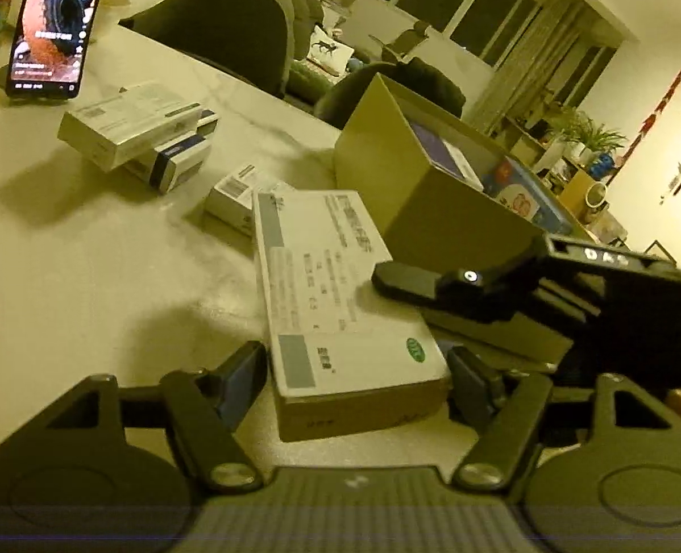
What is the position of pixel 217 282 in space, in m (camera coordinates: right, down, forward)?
(-0.075, 0.004, 0.252)

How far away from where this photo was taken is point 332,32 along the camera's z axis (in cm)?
316.7

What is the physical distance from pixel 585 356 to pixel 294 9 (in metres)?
2.61

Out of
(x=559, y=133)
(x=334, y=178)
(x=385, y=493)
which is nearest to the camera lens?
(x=385, y=493)

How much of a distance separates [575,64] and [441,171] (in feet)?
16.61

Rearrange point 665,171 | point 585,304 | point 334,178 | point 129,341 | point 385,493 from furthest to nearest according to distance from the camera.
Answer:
point 665,171
point 334,178
point 129,341
point 585,304
point 385,493

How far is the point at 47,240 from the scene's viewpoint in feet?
0.65

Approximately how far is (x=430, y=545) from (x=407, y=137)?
0.28 m

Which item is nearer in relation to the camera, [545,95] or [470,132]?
[470,132]

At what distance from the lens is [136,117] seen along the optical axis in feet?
0.79

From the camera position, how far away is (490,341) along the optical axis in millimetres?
343

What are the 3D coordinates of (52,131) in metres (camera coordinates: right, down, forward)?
(-0.228, -0.109, 0.261)

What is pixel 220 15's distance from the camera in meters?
1.01

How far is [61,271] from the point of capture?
0.19 m

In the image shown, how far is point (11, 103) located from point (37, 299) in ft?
0.71

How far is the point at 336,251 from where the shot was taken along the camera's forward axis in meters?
0.19

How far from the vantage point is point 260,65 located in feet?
3.57

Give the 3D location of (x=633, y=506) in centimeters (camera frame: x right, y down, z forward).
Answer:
(4.2, 3.5, 4.4)

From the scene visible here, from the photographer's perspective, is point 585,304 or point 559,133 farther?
point 559,133

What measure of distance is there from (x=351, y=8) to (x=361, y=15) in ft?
0.46

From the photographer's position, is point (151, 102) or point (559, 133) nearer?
point (151, 102)

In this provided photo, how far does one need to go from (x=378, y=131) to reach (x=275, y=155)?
116 mm

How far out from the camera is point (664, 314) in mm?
145
